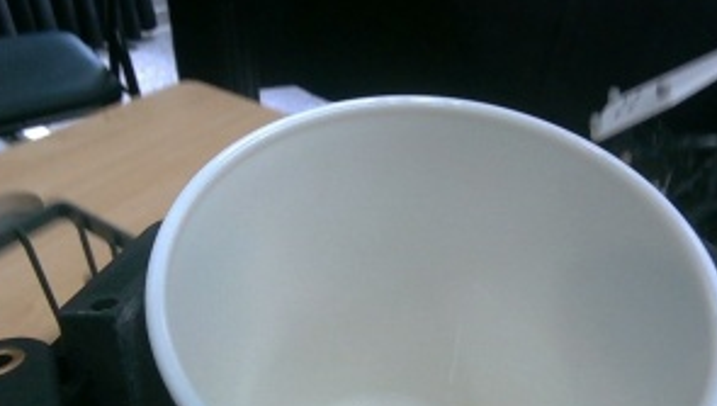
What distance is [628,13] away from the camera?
941 millimetres

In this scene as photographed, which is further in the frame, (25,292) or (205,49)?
(205,49)

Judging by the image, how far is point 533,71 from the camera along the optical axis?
1108 millimetres

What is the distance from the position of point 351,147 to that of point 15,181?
1.325ft

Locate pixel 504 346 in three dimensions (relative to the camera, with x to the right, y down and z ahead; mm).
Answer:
(30, 29, 107)

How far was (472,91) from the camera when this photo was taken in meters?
1.224

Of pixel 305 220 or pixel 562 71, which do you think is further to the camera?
pixel 562 71

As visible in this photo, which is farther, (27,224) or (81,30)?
(81,30)

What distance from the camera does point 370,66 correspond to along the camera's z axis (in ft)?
4.515

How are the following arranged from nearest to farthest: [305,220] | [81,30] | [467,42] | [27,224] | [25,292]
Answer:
[305,220], [27,224], [25,292], [467,42], [81,30]

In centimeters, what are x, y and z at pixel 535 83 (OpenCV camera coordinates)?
(37.2, -24.9, 111.1)

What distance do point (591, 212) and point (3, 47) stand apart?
1247 mm

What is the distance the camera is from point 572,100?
1074mm

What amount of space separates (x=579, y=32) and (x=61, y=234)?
967 mm

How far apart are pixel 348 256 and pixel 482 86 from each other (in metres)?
1.159

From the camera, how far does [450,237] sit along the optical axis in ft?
0.355

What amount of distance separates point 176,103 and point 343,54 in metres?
0.941

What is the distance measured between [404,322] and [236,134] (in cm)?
39.3

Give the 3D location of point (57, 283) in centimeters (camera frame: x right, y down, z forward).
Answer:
(-18.8, 5.0, 32.5)

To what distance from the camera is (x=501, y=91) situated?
1.173 m

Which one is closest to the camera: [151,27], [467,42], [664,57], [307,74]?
[664,57]

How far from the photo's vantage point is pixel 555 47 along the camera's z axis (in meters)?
1.055

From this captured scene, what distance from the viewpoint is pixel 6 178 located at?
40.9 cm
